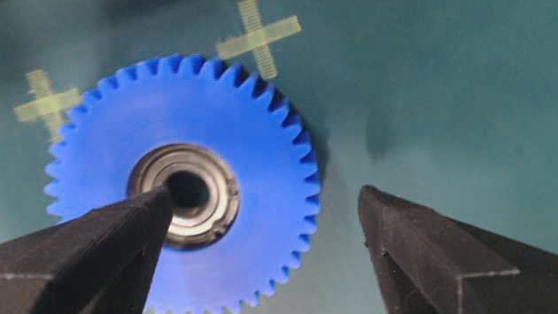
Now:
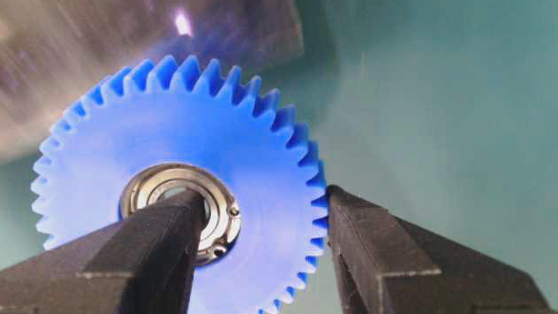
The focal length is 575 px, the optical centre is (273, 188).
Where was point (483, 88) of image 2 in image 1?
out of view
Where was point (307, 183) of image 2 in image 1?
moved
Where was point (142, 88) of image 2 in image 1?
moved
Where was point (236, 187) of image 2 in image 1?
moved
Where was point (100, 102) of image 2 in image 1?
moved
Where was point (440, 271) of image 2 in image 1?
on the gripper
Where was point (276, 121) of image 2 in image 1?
moved
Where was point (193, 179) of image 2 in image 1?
moved
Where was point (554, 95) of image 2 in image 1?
out of view
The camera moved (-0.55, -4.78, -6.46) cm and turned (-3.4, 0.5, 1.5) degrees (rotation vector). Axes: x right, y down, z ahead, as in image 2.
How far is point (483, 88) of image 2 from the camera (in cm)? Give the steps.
Match in image 1: out of view, so can't triangulate
Depth by eye: about 22.9 cm
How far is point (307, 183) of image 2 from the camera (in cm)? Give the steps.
Match in image 1: it moved, so can't triangulate
Depth by eye: about 15.6 cm
